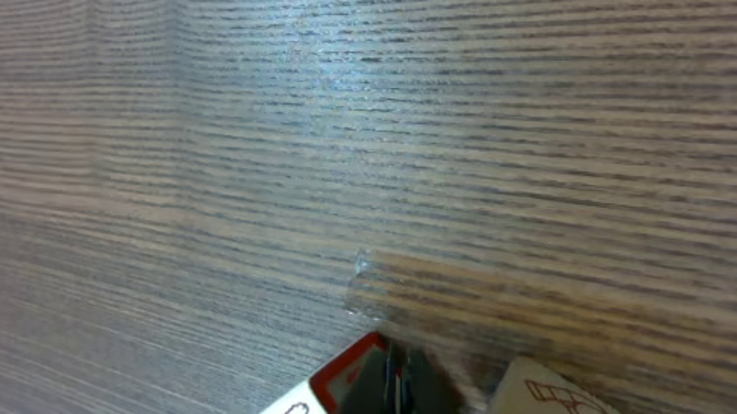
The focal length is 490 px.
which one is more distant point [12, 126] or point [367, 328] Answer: Point [12, 126] is further.
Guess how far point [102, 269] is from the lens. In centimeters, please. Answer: Depth: 17.4 cm.
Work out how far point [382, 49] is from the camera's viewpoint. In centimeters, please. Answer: It's 11.5 cm away.
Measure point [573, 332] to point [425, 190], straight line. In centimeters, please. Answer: About 4.5 cm.
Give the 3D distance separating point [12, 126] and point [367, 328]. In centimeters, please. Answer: Approximately 15.9 cm.
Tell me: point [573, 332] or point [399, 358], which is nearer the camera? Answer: Point [573, 332], I think.
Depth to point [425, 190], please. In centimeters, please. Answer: Around 11.4 cm.
